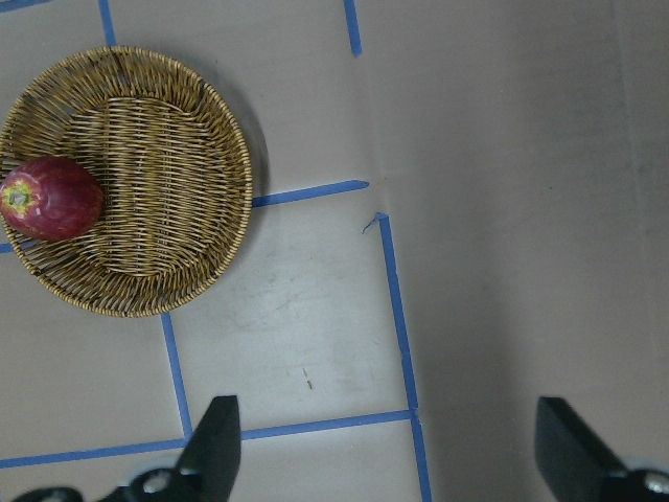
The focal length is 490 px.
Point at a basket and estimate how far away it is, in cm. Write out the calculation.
Position in the image: (127, 112)
Endpoints: (125, 47), (125, 316)
Size in the image = 316 - 47 = 269 px
True size ≈ 25.2 cm
Distance from the camera = focal length · true size / size in the image = 490 · 25.2 / 269 = 45.9 cm
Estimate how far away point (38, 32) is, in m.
0.481
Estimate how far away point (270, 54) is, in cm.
46.6
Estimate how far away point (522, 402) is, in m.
0.494
